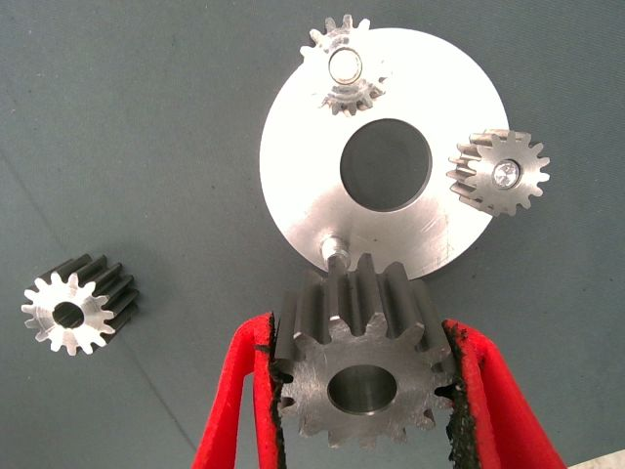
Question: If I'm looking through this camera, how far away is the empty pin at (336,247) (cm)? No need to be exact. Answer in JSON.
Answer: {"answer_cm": 21}

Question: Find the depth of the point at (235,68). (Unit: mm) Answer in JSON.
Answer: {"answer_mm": 203}

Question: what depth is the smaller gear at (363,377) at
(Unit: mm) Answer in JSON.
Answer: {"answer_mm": 89}

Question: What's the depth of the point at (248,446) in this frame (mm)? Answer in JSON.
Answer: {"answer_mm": 269}

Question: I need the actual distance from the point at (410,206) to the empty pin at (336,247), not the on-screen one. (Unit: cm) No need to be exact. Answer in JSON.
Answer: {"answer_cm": 5}

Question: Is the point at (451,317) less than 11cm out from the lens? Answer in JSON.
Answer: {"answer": false}

